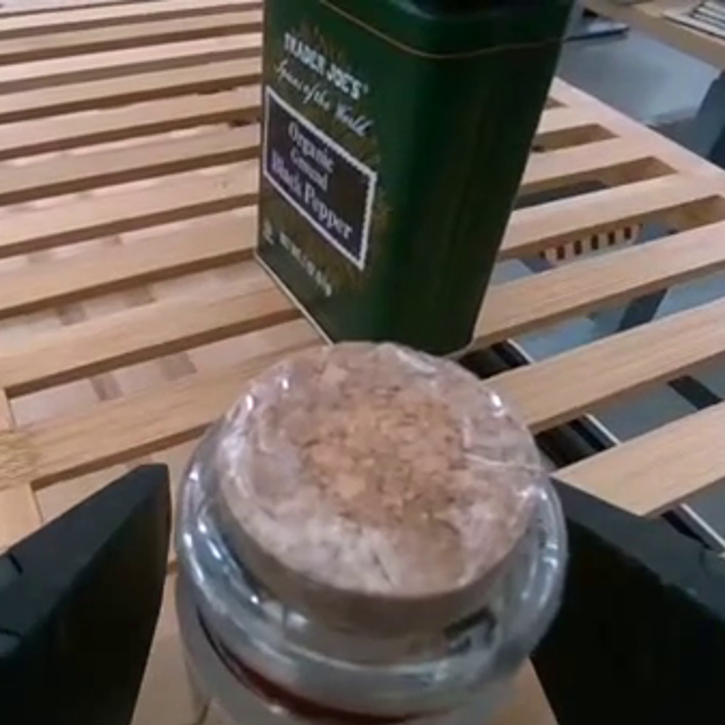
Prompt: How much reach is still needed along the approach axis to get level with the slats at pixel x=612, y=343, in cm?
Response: approximately 6.7 centimeters

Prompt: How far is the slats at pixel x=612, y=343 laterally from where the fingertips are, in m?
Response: 0.073 meters right

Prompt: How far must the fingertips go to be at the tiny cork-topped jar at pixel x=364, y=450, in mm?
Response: approximately 43 millimeters

